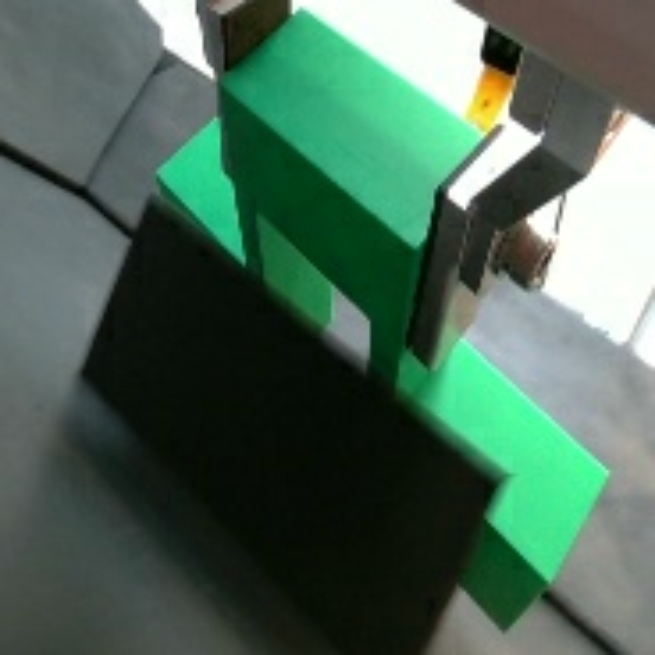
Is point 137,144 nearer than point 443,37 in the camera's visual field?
Yes

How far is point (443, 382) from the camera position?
0.536ft

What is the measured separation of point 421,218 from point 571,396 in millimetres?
340

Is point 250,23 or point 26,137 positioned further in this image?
point 26,137

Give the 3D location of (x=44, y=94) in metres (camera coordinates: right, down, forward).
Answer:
(-0.234, -0.145, 0.451)

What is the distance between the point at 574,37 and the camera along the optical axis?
6.5 cm

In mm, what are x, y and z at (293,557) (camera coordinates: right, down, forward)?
(-9, 44, 141)

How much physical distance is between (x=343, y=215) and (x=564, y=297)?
0.456 meters

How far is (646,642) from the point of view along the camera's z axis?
1.040 feet

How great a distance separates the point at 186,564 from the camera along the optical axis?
0.407ft

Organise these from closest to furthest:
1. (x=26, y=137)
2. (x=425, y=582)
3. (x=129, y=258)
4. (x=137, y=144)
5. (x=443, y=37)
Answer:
1. (x=425, y=582)
2. (x=129, y=258)
3. (x=26, y=137)
4. (x=137, y=144)
5. (x=443, y=37)

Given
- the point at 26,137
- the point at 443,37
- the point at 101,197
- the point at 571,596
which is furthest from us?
the point at 443,37

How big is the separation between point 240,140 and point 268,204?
0.014 m

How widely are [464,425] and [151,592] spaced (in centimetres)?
9.1

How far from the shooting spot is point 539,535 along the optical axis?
0.144m

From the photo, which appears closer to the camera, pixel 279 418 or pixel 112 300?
pixel 279 418

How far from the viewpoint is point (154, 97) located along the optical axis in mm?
584

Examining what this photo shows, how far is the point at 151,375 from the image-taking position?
0.163m

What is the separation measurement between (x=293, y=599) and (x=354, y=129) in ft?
0.289

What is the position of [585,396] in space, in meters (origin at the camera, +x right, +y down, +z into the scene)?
(0.189, 0.038, 0.415)

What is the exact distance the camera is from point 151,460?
0.156 m

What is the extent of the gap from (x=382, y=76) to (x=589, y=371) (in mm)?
355

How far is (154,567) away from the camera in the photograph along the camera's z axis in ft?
0.379
